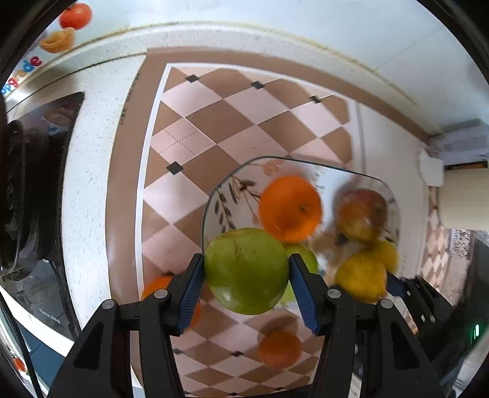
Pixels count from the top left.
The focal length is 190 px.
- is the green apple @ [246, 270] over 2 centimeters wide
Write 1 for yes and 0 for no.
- 1
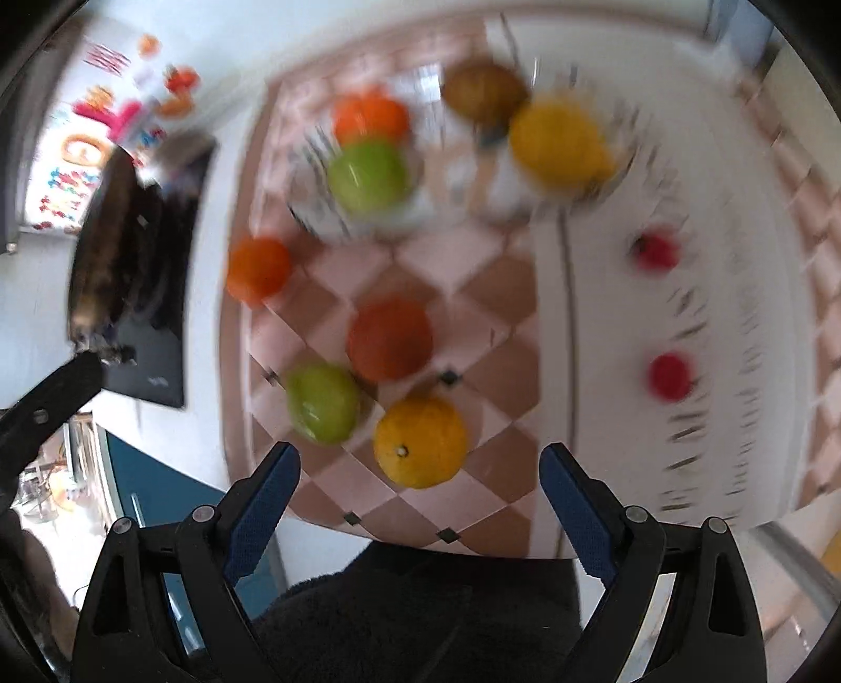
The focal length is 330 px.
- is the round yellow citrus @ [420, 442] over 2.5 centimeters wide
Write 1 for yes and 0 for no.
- 1
